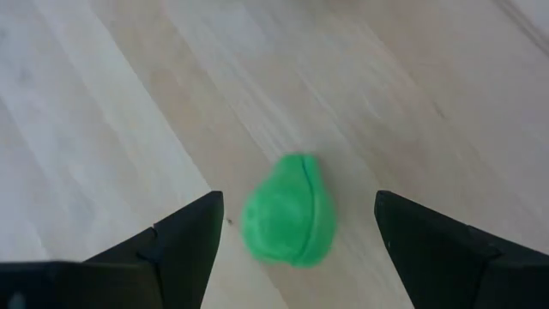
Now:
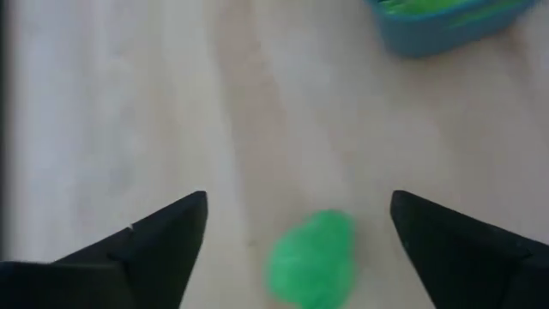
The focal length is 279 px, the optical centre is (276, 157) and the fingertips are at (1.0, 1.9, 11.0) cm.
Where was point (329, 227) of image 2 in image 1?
[294, 171]
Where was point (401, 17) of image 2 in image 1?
out of view
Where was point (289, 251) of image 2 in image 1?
[258, 208]
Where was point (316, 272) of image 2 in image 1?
[291, 224]
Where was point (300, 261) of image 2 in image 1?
[272, 217]
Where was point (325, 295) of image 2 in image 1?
[306, 247]
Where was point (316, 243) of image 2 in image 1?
[284, 190]
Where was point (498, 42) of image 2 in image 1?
out of view
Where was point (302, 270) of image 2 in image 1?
[276, 226]
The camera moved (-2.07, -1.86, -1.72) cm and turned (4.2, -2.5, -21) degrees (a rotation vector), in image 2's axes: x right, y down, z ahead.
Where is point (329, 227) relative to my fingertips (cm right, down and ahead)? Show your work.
Match in image 1: (294, 171)
Lens distortion: small
Corrected for the turn = (294, 171) rotated by (-4.2, 2.5, 21) degrees = (296, 199)
Shift in x = 296 - 329 = -33 px
Pixels from centre = 296 - 276 = 20 px
Depth = (focal length · move right - pixels from centre · move ahead) / shift = (279 · (-2.07) - 20 · (-1.72)) / (-33) = (-577.53 - (-34.4)) / (-33) = -543.13 / (-33) = 16.5 cm
Right of the camera = (x - centre x) · depth / focal length = (329 - 276) · 16.5 / 279 = 3.1 cm
Down from the camera = (y - centre y) · depth / focal length = (227 - 157) · 16.5 / 279 = 4.1 cm
Offset = (right, down, depth) - fingertips = (3.1, 4.1, 16.5) - (1.0, 1.9, 11.0) = (2.1, 2.2, 5.5) cm
Between the fingers? no
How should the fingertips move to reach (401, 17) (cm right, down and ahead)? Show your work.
Match in image 1: out of view, so can't triangulate
Depth by eye ≈ 13.3 cm
Right of the camera = (x - centre x) · depth / focal length = (401 - 276) · 13.3 / 279 = 6.0 cm
Down from the camera = (y - centre y) · depth / focal length = (17 - 157) · 13.3 / 279 = -6.7 cm
Offset = (right, down, depth) - fingertips = (6.0, -6.7, 13.3) - (1.0, 1.9, 11.0) = (5.0, -8.6, 2.3) cm
Between the fingers? no
